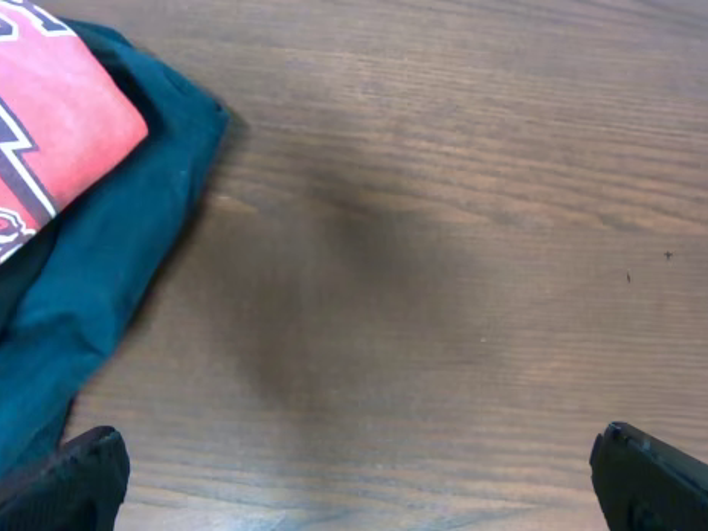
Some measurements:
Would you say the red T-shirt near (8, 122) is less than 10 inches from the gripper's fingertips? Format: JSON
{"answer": true}

